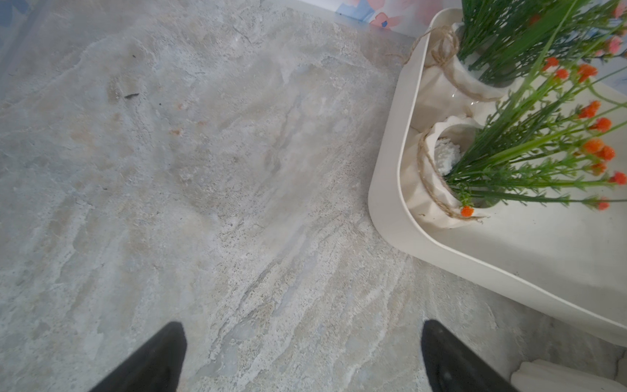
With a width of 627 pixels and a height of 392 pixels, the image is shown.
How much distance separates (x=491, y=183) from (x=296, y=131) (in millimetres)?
183

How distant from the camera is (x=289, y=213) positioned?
0.803ft

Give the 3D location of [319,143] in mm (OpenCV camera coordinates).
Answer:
(6, -55, 273)

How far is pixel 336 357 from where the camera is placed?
0.731 ft

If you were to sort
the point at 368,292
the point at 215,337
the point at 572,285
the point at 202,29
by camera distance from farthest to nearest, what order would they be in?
the point at 572,285 → the point at 202,29 → the point at 368,292 → the point at 215,337

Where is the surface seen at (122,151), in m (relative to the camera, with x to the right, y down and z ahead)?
(-0.179, -0.039, 0.221)

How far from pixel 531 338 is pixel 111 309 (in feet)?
1.345

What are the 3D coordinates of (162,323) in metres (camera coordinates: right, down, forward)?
(-0.123, 0.097, 0.197)

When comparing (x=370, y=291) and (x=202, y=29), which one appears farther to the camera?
(x=202, y=29)

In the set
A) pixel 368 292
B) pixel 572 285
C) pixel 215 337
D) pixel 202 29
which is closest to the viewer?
pixel 215 337

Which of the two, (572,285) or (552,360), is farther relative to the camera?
(572,285)

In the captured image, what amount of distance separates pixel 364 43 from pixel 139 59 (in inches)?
10.60

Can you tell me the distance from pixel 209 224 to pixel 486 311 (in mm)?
299

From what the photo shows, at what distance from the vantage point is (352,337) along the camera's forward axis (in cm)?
23.0

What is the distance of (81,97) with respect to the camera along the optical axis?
224mm

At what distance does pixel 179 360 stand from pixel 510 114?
9.81 inches

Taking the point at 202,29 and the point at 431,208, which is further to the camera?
the point at 202,29

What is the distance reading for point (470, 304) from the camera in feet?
0.880

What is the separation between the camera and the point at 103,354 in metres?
0.183

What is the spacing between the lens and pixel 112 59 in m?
0.240

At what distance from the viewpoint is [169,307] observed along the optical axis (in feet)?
0.657

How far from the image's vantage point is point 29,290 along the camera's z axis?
0.593 feet

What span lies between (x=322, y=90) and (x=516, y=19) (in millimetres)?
181
